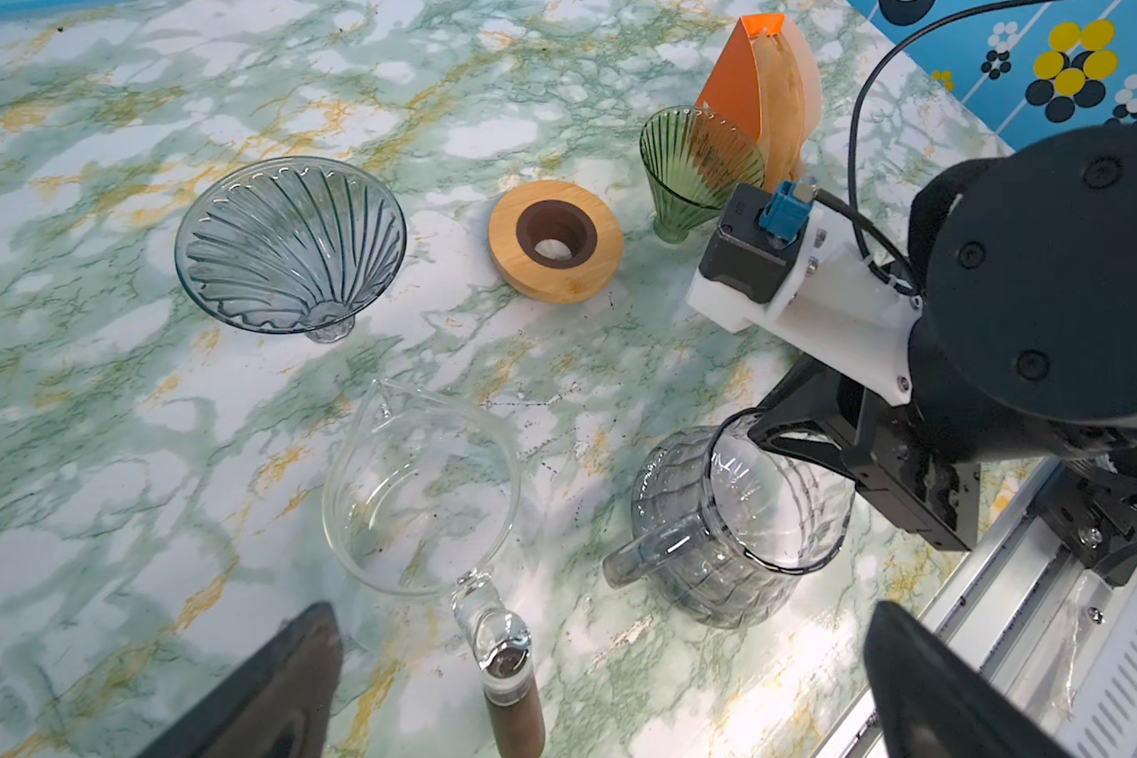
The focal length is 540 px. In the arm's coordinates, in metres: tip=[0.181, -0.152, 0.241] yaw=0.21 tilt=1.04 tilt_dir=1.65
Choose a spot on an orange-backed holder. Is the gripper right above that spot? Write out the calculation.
Orange-backed holder: pixel (761, 89)
Spot straight below the gripper: (523, 658)
Error right in the picture ~ 0.160 m
Error up in the picture ~ 0.353 m
Picture right, in the arm's axes = (cos(yaw), sin(yaw)) = (cos(0.21), sin(0.21)) = (0.978, 0.208)
Picture up, in the arm's axes = (-sin(yaw), cos(yaw)) = (-0.208, 0.978)
Move = error right * picture right + error up * picture up = 0.160 * (0.978, 0.208) + 0.353 * (-0.208, 0.978) = (0.083, 0.379) m
New position = tip + move = (0.181, -0.152) + (0.083, 0.379) = (0.264, 0.227) m
Length of the move = sqrt(0.083**2 + 0.379**2) = 0.388 m
Lined up (within 0.02 m)? 0.388 >= 0.02, so no
